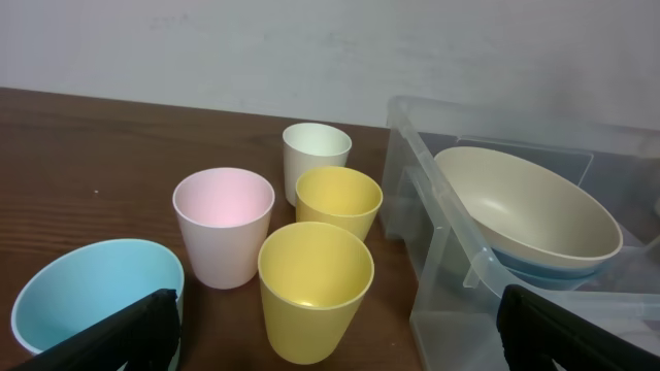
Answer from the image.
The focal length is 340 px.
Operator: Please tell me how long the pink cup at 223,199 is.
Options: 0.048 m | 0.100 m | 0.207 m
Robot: 0.100 m
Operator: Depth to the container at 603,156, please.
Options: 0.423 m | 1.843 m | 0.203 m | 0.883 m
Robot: 0.423 m
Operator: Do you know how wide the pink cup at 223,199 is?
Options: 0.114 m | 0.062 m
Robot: 0.062 m
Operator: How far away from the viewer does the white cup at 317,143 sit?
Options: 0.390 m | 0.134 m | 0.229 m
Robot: 0.390 m
